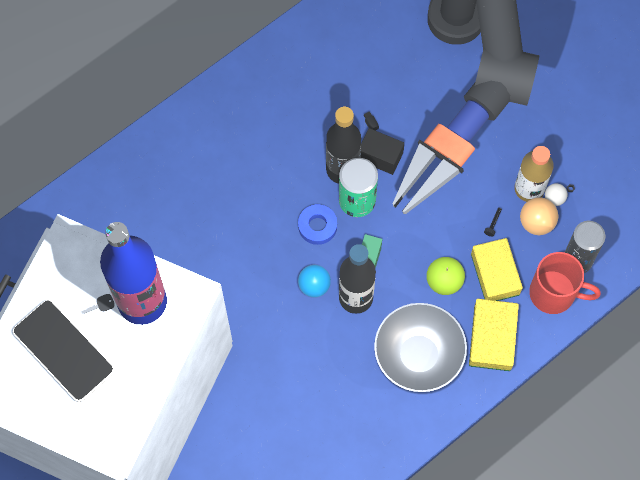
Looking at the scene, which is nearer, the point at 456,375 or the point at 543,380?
the point at 456,375

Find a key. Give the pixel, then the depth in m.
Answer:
(102, 304), 2.290 m

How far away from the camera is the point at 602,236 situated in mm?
2519

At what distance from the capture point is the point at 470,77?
9.084 feet

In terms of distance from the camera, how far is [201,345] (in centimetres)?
233.4

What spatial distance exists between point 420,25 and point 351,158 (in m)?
0.36

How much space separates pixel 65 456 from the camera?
87.12 inches

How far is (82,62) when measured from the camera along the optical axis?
3.67 meters

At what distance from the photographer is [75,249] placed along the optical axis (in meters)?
2.32

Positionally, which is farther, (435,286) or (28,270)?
(435,286)

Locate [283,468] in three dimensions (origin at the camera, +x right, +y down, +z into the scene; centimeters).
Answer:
(-6.1, 38.3, 252.2)

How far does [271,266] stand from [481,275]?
36.7 centimetres

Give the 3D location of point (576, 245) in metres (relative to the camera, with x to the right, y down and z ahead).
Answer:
(0.430, 0.009, 2.526)

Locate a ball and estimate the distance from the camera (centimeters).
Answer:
[556,194], 264.8 centimeters

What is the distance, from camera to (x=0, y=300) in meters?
2.62

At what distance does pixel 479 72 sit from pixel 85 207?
771 millimetres

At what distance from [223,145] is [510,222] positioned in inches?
21.01

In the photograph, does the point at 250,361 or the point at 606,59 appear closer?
the point at 250,361

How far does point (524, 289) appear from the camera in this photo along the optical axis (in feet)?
8.62
